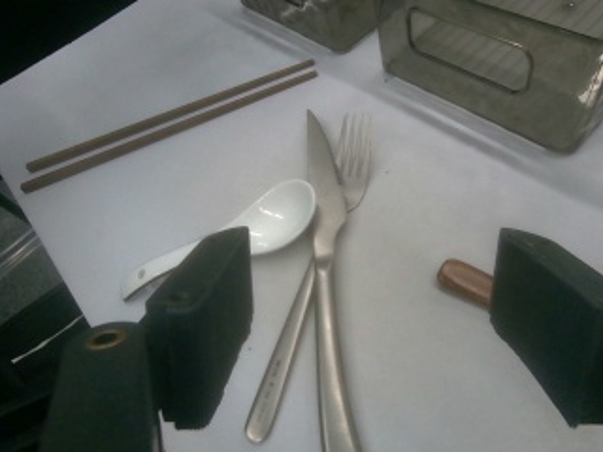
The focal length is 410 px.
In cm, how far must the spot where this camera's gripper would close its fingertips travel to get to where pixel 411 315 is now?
11.0

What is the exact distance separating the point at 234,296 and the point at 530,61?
0.199m

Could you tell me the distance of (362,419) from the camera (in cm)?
18.8

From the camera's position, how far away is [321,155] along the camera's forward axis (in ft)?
0.870

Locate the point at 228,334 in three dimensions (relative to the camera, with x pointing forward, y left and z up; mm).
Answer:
(83, 14, -22)

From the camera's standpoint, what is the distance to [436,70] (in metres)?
0.260

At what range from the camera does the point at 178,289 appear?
0.074m

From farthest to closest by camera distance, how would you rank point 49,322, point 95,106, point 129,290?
point 49,322, point 95,106, point 129,290

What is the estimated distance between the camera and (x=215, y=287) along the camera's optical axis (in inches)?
2.99

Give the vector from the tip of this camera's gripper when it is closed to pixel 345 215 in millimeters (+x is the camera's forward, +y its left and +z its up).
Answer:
(132, -9, 13)

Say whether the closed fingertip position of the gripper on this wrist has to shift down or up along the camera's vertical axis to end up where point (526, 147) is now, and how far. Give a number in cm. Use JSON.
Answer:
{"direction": "up", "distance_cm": 5.4}

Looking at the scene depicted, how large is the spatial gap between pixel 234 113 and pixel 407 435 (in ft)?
0.838

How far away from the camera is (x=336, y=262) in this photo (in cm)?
23.4

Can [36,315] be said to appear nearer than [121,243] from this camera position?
No

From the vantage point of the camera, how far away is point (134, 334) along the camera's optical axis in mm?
68

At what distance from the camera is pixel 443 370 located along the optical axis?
0.618 ft

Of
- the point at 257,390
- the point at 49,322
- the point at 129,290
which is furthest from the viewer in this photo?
the point at 49,322

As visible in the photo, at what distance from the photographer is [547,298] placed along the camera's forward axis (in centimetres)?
7.5

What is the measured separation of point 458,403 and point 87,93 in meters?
0.400

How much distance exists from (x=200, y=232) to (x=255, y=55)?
0.585ft

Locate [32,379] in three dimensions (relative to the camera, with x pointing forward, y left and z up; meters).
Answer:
(0.319, 0.198, -0.114)

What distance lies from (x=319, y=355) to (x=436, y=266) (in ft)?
0.254

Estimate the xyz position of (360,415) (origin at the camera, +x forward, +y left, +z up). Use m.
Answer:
(0.188, -0.028, -0.088)

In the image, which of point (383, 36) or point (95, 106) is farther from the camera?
point (95, 106)

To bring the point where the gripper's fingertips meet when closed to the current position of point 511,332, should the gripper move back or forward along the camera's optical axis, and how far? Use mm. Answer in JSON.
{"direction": "back", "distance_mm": 23}

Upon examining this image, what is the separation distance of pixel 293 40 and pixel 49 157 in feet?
0.740
